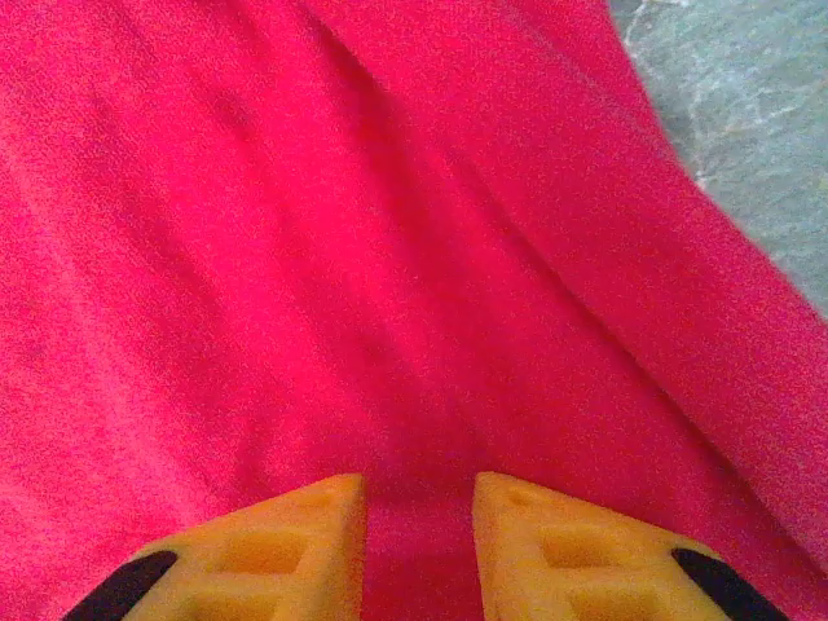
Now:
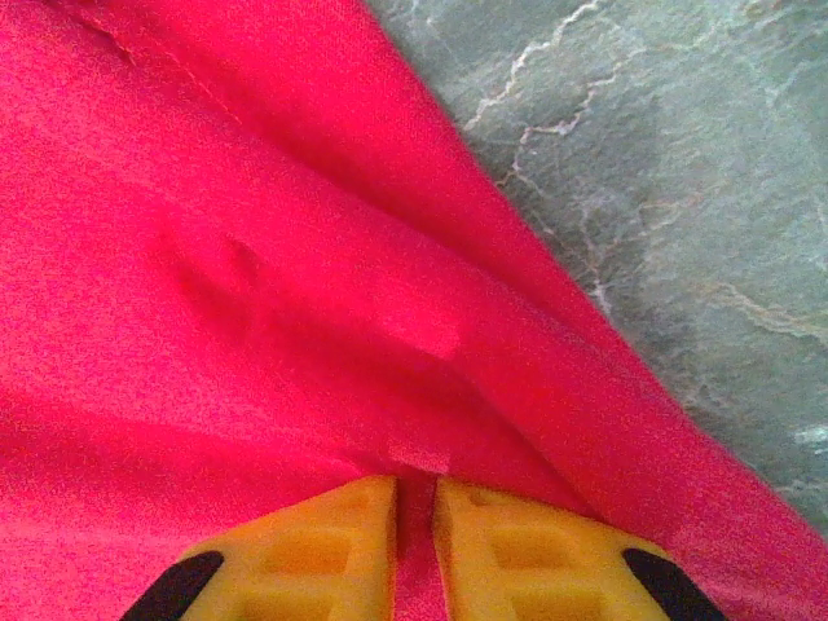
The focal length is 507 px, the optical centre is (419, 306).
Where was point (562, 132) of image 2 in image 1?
[683, 4]
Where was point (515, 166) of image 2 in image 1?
[626, 41]
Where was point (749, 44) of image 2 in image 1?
out of view
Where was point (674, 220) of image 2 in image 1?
[797, 107]
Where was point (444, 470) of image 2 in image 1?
moved
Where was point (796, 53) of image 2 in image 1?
out of view
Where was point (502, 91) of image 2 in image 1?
out of view
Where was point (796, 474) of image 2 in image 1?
out of view
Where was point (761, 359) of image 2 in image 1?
out of view
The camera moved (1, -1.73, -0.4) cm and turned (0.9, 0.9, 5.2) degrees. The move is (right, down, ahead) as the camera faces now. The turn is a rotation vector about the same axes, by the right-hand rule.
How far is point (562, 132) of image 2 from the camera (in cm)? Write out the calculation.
Match in image 1: (683, 4)
Lens distortion: small
Corrected for the turn = (683, 4) rotated by (-0.9, -0.9, -5.2) degrees = (643, -5)
Shift in y = -5 − 132 = -137 px
Pixels from centre = -5 − 306 = -311 px
Depth = (focal length × move down − pixels from centre × move ahead) / shift = (507 × (-1.73) − (-311) × (-0.4)) / (-137) = (-877.11 − 124.4) / (-137) = -1001.51 / (-137) = 7.3 cm
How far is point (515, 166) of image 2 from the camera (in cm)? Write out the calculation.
Match in image 1: (626, 41)
Lens distortion: small
Corrected for the turn = (626, 41) rotated by (-0.9, -0.9, -5.2) degrees = (591, 36)
Shift in y = 36 − 166 = -130 px
Pixels from centre = 36 − 306 = -270 px
Depth = (focal length × move down − pixels from centre × move ahead) / shift = (507 × (-1.73) − (-270) × (-0.4)) / (-130) = (-877.11 − 108) / (-130) = -985.11 / (-130) = 7.6 cm
